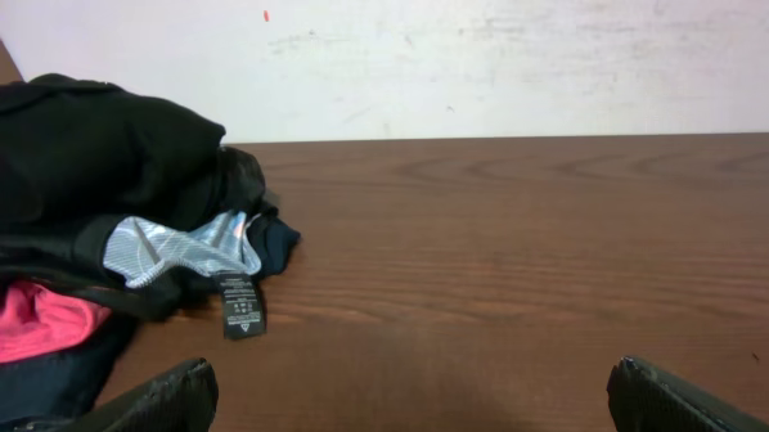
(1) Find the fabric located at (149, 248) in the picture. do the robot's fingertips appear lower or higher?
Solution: Lower
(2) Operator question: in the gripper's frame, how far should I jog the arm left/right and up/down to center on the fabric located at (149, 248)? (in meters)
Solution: 0.178 m to the left, 0.061 m down
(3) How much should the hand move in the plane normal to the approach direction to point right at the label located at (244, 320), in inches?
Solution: 4.8 in to the left, 4.6 in down
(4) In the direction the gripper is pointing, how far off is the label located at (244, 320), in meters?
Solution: Around 0.170 m
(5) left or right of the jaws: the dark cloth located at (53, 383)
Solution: Left
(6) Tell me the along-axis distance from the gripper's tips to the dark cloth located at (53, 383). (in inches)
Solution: Around 4.4 in
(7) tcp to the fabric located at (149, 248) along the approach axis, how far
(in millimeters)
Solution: Around 174 mm
